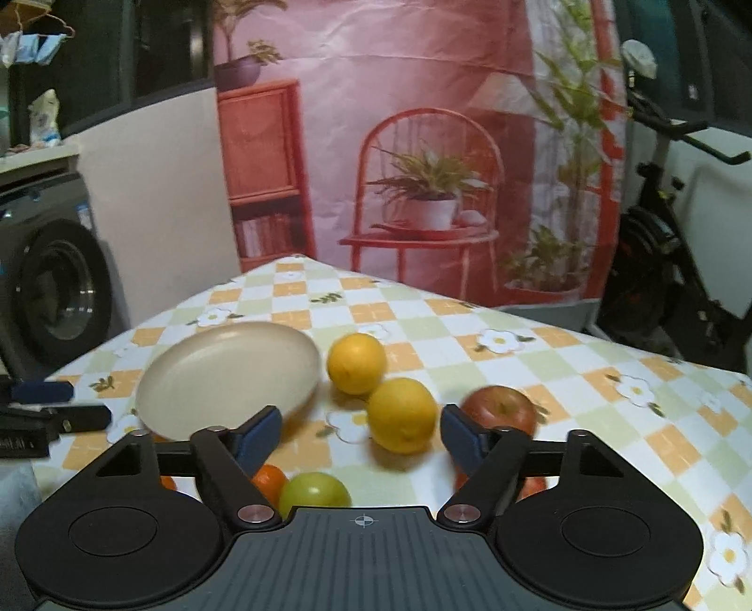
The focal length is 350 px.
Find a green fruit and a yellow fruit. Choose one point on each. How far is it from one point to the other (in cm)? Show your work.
Green fruit: at (306, 489), depth ≈ 19.3 cm
Yellow fruit: at (403, 412), depth ≈ 24.5 cm
Difference across the image ≈ 7.3 cm
Depth difference = 24.5 − 19.3 = 5.2 cm
Straight-line distance = √(difference across the image² + depth difference²) = √(7.3² + 5.2²) = 9.0 cm
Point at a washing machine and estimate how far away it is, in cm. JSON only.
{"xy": [64, 283], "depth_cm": 92.4}
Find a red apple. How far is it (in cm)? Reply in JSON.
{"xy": [492, 406], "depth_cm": 23.0}
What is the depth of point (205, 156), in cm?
99.5
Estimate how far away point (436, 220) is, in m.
0.913
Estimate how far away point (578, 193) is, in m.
0.898
